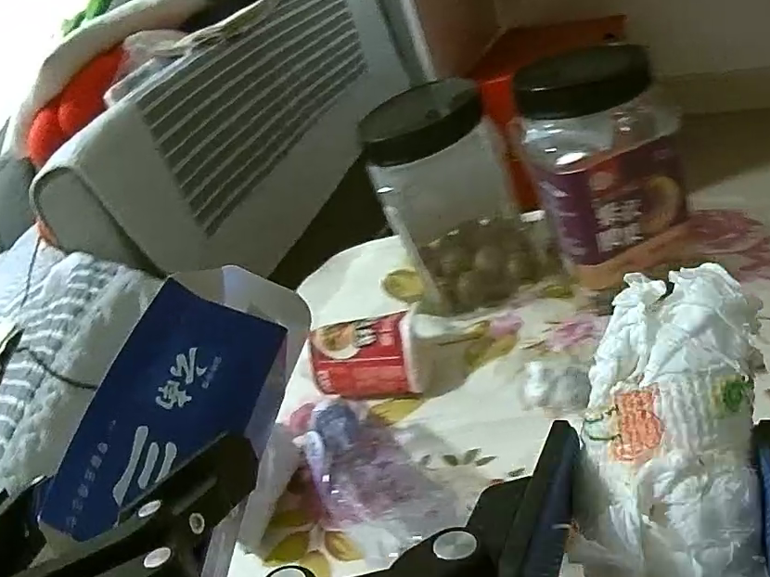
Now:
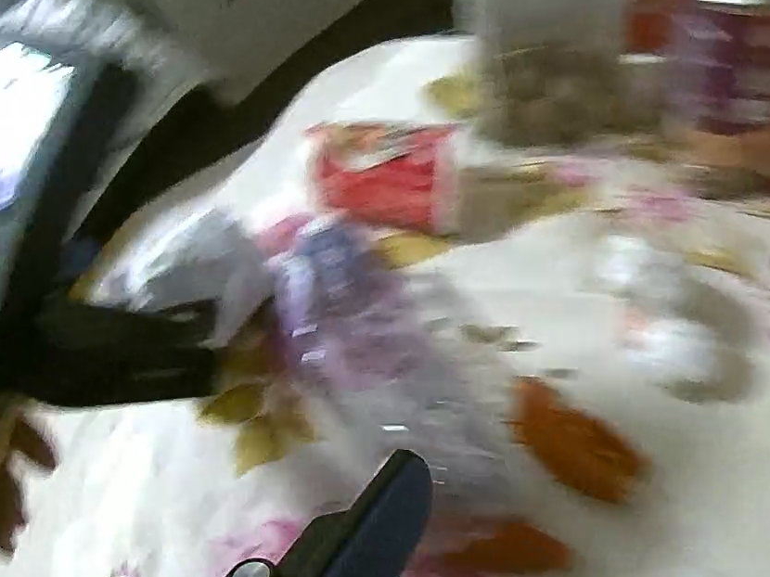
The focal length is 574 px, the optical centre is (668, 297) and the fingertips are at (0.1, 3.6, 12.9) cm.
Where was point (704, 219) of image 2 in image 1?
[599, 332]
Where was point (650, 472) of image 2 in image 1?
[591, 530]
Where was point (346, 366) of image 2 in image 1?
[365, 502]
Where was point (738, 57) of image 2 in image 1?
[583, 204]
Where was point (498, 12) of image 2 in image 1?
[408, 223]
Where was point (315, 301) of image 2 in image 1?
[334, 460]
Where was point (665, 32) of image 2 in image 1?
[539, 194]
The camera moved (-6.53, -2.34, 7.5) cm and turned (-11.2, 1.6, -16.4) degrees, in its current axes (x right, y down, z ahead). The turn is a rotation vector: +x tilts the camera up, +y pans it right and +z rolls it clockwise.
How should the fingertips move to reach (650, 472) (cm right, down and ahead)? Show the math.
Same point in image 1: (591, 530)
Lens distortion: too large to triangulate
Depth ≈ 22.3 cm
Right of the camera ≈ -0.7 cm
Down from the camera ≈ 7.0 cm
Offset = (right, down, depth) − fingertips = (-0.7, 7.0, 22.3) − (0.1, 3.6, 12.9) = (-0.8, 3.4, 9.4) cm
Would closing now pinch that exact spot? no
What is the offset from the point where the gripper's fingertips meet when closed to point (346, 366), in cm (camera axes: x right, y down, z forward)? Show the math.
Same point in image 1: (365, 502)
Lens distortion: too large to triangulate
Depth ≈ 20.3 cm
Right of the camera ≈ -12.9 cm
Down from the camera ≈ 2.7 cm
Offset = (right, down, depth) − fingertips = (-12.9, 2.7, 20.3) − (0.1, 3.6, 12.9) = (-13.0, -0.9, 7.4) cm
Would closing now pinch that exact spot? no
